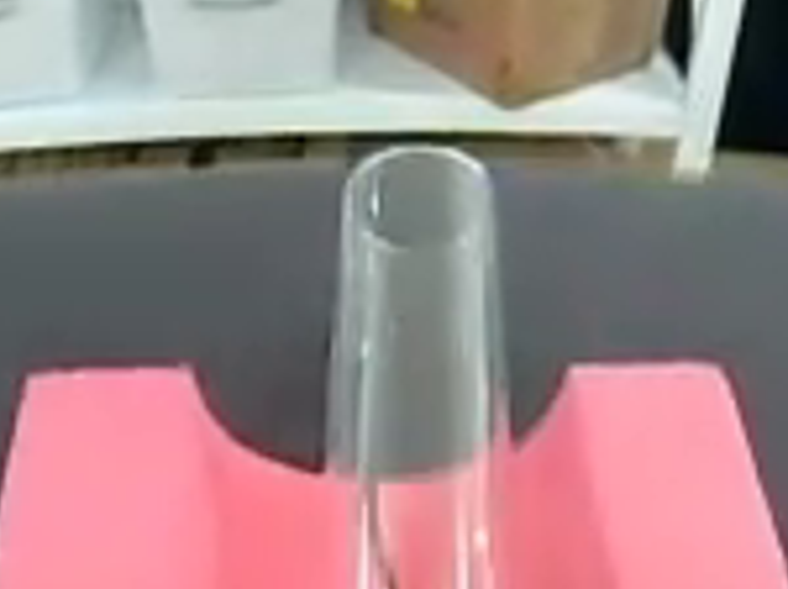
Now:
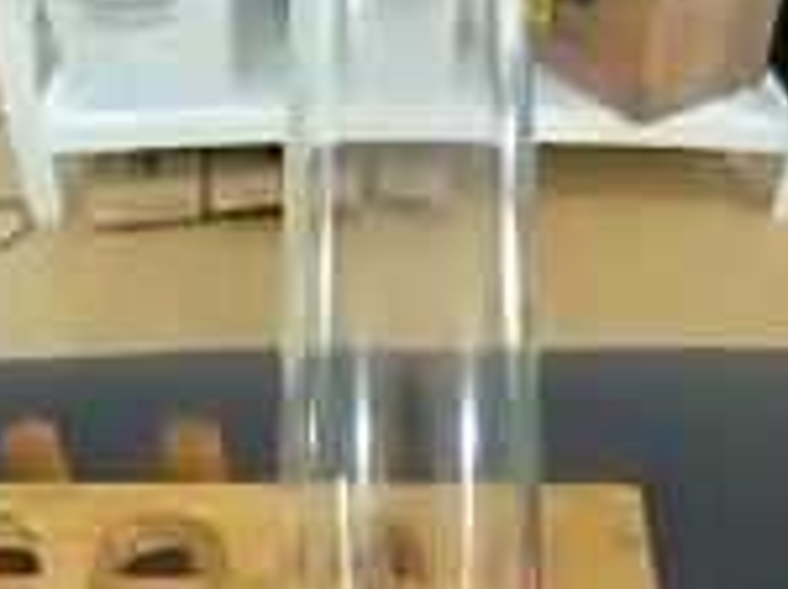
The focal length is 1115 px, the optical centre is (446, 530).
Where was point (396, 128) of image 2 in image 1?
moved
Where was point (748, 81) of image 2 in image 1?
[634, 63]
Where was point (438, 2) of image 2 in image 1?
moved
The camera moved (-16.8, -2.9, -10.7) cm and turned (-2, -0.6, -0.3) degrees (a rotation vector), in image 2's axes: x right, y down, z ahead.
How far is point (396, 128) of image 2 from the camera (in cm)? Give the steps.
Same point in image 1: it moved, so can't triangulate
Depth by eye ≈ 10.1 cm
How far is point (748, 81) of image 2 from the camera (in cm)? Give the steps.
Same point in image 1: (634, 63)
Lens distortion: too large to triangulate
Depth by eye ≈ 154.8 cm
